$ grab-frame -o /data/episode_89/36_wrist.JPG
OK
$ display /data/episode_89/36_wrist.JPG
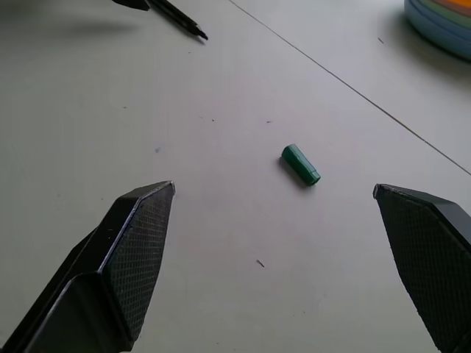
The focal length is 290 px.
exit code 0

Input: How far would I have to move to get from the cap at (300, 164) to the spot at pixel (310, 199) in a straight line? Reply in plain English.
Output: The estimated distance from the spot at pixel (310, 199) to the cap at (300, 164) is 2.6cm.
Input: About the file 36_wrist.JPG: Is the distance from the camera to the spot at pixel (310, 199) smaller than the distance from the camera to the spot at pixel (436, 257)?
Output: no
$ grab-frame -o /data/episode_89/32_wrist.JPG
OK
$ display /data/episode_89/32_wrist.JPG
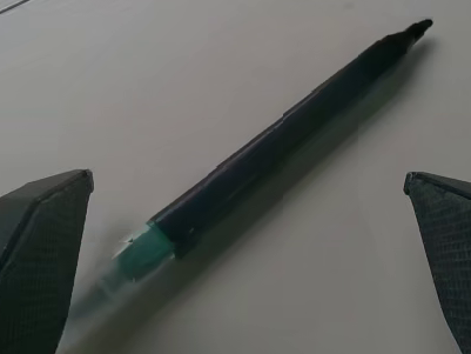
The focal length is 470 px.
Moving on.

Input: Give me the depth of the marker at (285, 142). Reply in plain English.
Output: The range from the camera to the marker at (285, 142) is 11.4cm.
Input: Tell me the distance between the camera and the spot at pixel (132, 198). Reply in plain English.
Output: Measured from the camera, the spot at pixel (132, 198) is 11.1cm away.
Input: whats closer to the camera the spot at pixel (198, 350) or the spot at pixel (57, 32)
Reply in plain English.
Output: The nearer to the camera, of the spot at pixel (198, 350) and the spot at pixel (57, 32), is the spot at pixel (198, 350).
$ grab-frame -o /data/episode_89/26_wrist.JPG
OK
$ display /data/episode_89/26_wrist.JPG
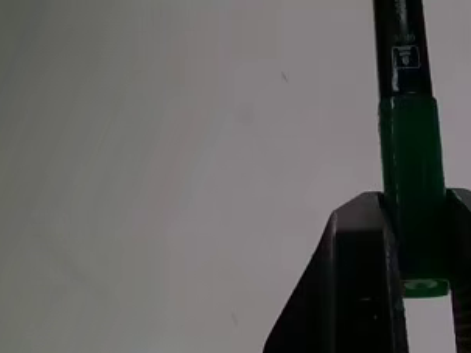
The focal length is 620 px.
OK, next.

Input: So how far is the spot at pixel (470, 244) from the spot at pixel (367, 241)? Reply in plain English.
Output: Taking depth into account, the spot at pixel (470, 244) and the spot at pixel (367, 241) are 1.7cm apart.
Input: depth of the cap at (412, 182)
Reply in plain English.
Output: The z-distance from the camera to the cap at (412, 182) is 9.5cm.
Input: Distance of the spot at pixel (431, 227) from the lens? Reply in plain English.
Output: The distance between the lens and the spot at pixel (431, 227) is 9.3cm.
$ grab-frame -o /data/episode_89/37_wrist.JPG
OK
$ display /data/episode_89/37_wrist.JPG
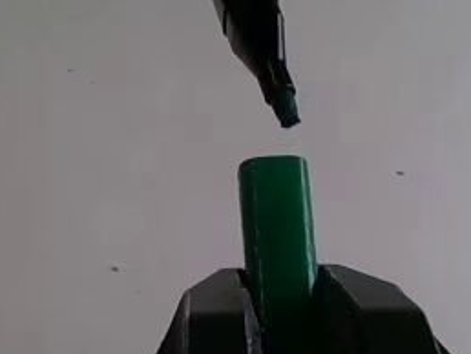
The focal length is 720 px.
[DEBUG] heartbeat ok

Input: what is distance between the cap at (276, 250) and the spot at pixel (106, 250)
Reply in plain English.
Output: The distance of the cap at (276, 250) from the spot at pixel (106, 250) is about 8.9cm.
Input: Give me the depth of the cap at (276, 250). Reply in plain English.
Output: The distance between the lens and the cap at (276, 250) is 9.8cm.
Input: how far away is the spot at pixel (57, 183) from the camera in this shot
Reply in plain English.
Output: The z-distance from the camera to the spot at pixel (57, 183) is 18.6cm.
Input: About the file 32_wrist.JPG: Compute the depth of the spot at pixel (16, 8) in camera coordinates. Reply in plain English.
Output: From where the picture was taken, the spot at pixel (16, 8) is about 13.3cm away.
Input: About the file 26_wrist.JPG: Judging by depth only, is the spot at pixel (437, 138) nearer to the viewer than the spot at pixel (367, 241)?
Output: no
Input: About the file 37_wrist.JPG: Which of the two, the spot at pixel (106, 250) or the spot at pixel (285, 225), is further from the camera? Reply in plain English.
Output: Of the spot at pixel (106, 250) and the spot at pixel (285, 225), the more distant from the viewpoint is the spot at pixel (106, 250).
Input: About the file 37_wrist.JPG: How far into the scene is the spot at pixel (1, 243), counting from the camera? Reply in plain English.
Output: The range from the camera to the spot at pixel (1, 243) is 17.3cm.
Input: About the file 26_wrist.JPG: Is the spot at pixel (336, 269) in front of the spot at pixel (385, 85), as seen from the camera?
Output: yes
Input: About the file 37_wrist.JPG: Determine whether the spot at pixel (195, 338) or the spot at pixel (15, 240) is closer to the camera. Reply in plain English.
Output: Checking the spot at pixel (195, 338) against the spot at pixel (15, 240), the one with less depth is the spot at pixel (195, 338).
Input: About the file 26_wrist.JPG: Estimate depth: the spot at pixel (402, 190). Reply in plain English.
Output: The distance from the camera to the spot at pixel (402, 190) is 9.5cm.
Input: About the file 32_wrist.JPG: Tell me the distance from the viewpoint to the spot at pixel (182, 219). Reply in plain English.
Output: The camera sees the spot at pixel (182, 219) at a depth of 10.1cm.
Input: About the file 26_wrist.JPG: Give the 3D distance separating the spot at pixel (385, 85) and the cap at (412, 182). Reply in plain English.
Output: The direct distance between the spot at pixel (385, 85) and the cap at (412, 182) works out to 1.8cm.
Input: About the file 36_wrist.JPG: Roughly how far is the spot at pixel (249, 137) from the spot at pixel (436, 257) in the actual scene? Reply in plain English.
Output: The actual distance between the spot at pixel (249, 137) and the spot at pixel (436, 257) is close to 16.4cm.
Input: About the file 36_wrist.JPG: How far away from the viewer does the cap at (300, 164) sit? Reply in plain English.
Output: As far as I can tell, the cap at (300, 164) is 20.6cm from the camera.
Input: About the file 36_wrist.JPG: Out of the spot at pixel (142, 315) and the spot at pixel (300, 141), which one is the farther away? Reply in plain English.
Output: Comparing the spot at pixel (142, 315) with the spot at pixel (300, 141), the object at greater depth is the spot at pixel (300, 141).
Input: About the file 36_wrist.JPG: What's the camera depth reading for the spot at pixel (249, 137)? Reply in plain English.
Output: The z-distance from the camera to the spot at pixel (249, 137) is 22.2cm.
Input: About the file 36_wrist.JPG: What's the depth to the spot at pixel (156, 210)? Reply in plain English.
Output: The distance between the camera and the spot at pixel (156, 210) comes out to 8.4cm.
